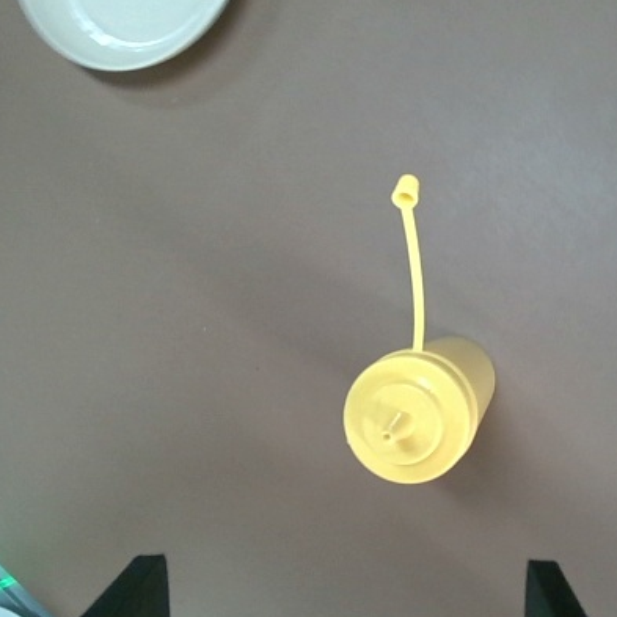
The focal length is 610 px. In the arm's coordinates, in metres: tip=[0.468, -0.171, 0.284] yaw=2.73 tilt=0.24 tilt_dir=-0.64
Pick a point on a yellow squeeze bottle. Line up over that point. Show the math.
Yellow squeeze bottle: pixel (415, 407)
Going straight down, the gripper lands at: (425, 464)
Offset right in the picture ≈ -0.004 m
Offset up in the picture ≈ 0.027 m
Picture right, in the arm's axes = (cos(yaw), sin(yaw)) = (cos(2.73), sin(2.73)) = (-0.916, 0.400)
Picture up, in the arm's axes = (-sin(yaw), cos(yaw)) = (-0.400, -0.916)
Move = offset right * picture right + offset up * picture up = -0.004 * (-0.916, 0.400) + 0.027 * (-0.400, -0.916) = (-0.007, -0.026) m
Target = tip + move = (0.468, -0.171) + (-0.007, -0.026) = (0.461, -0.197) m
Length of the move = sqrt((-0.007)^2 + (-0.026)^2) = 0.027 m
Already lined up (within 0.02 m)? 0.027 >= 0.02, so no
